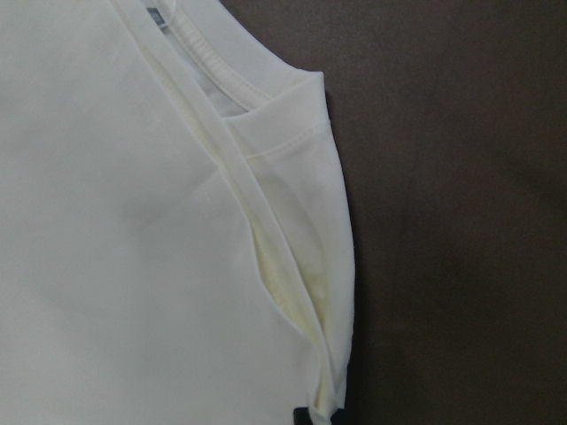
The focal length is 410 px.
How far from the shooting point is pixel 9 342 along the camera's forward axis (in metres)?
0.21

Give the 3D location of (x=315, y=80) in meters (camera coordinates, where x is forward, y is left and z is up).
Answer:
(0.183, -0.014, 0.059)

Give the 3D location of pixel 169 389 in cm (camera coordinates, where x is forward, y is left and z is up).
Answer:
(18.3, 5.1, -8.0)

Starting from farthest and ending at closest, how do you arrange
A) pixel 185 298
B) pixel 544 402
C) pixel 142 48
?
pixel 142 48
pixel 185 298
pixel 544 402

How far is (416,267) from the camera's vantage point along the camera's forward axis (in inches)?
6.40

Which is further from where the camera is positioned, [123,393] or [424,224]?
[123,393]

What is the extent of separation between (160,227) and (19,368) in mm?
105

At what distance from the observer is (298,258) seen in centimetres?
17.4

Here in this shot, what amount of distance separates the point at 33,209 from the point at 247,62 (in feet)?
0.45

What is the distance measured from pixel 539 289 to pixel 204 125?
0.15 metres

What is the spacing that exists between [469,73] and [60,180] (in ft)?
0.66

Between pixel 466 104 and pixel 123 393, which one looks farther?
pixel 123 393

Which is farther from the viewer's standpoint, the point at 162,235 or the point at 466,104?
the point at 162,235

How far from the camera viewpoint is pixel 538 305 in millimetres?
149

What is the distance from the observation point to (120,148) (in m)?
0.20

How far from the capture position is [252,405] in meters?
0.17

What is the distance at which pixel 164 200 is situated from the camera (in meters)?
0.20

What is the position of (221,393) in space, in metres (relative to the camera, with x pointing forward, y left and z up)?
(0.176, 0.027, -0.079)

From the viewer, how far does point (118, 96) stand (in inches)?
8.22

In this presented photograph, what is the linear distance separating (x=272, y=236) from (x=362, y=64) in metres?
0.09

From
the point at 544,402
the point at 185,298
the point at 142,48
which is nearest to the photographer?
the point at 544,402

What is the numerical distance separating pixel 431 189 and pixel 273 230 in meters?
0.07

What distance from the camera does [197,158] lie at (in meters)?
0.19
